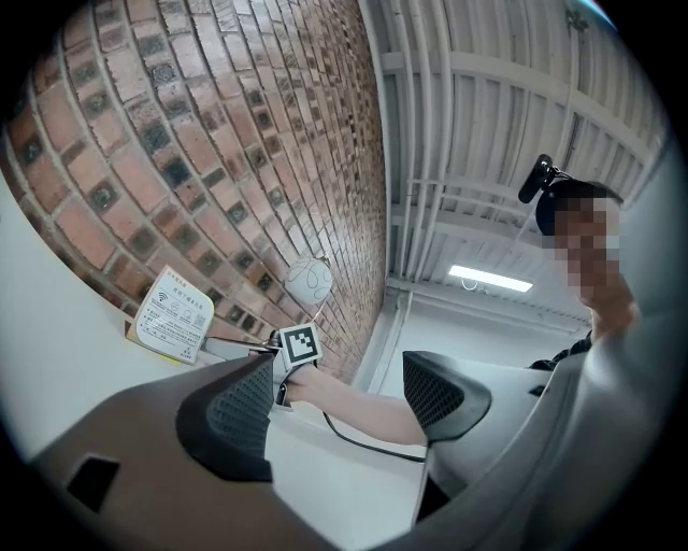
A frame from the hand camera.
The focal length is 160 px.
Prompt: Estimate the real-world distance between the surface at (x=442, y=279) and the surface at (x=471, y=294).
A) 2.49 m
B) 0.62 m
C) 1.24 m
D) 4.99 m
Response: B) 0.62 m

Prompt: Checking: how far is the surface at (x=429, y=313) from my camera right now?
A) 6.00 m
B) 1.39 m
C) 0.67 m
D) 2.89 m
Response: D) 2.89 m

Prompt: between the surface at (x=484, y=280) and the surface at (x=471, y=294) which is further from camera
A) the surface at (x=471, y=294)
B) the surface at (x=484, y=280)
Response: A) the surface at (x=471, y=294)

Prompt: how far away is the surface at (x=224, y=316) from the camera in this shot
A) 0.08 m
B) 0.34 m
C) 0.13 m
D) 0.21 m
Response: B) 0.34 m

